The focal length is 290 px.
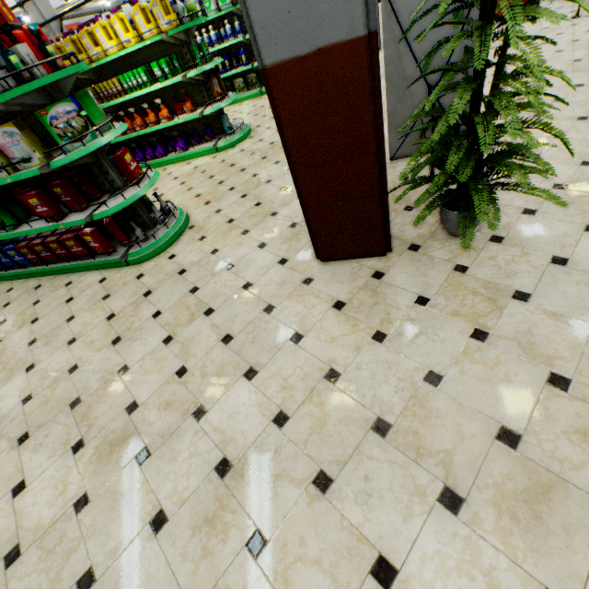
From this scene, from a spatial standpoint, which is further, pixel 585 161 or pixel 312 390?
pixel 585 161

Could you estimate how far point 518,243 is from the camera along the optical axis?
232 cm

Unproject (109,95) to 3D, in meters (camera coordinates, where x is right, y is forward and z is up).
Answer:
(-3.57, 5.67, 3.84)

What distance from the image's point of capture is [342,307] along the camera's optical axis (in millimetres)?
2387

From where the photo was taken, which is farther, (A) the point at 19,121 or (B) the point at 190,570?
(A) the point at 19,121

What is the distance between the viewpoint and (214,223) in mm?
4008

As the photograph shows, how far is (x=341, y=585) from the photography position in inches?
51.8

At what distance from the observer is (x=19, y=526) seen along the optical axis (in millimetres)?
1915

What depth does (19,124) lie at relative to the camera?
284 centimetres

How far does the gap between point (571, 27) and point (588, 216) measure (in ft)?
18.6

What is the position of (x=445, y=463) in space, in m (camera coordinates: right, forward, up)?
(0.78, 1.51, -0.86)

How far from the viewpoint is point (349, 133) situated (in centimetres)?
194

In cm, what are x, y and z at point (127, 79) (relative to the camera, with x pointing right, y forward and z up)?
(-306, 539, 393)

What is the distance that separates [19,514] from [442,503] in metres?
2.65

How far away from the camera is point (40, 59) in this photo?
10.1 feet

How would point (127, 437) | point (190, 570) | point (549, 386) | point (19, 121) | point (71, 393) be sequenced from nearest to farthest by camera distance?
point (190, 570)
point (549, 386)
point (127, 437)
point (71, 393)
point (19, 121)

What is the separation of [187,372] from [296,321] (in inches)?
38.5

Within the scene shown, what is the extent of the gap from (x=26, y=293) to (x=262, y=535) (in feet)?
15.4

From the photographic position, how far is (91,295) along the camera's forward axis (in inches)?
143

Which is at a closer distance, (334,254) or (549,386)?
(549,386)

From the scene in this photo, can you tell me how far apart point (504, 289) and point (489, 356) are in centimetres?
58

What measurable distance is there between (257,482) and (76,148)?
3.58 metres

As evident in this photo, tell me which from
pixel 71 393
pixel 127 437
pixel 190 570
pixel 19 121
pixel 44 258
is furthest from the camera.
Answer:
pixel 44 258
